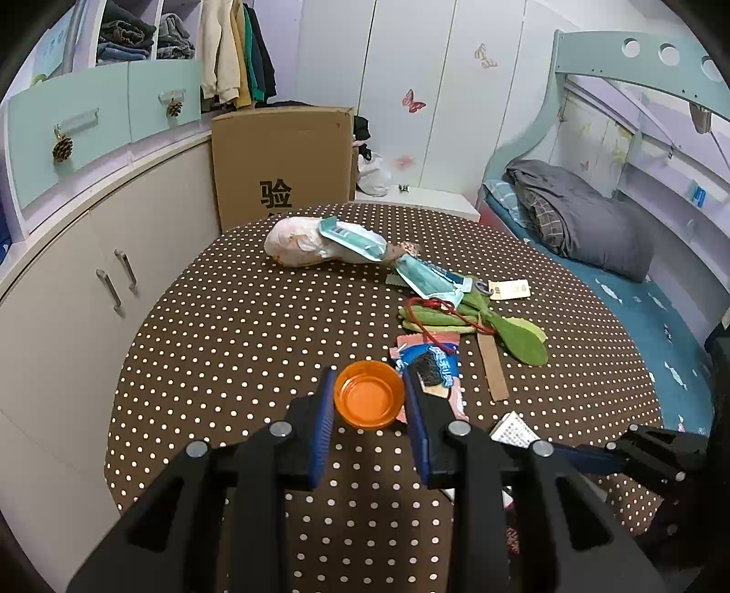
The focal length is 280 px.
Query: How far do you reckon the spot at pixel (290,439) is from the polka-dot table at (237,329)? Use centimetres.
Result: About 16.1cm.
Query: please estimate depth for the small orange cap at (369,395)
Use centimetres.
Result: About 12.1cm.
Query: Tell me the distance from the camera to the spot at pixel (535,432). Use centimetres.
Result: About 16.3cm.
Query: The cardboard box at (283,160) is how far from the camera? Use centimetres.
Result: About 73.9cm.
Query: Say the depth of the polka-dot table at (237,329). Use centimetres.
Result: About 21.1cm.
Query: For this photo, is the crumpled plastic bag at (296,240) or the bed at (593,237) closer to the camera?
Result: The crumpled plastic bag.
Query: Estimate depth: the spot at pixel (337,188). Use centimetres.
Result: About 82.5cm.
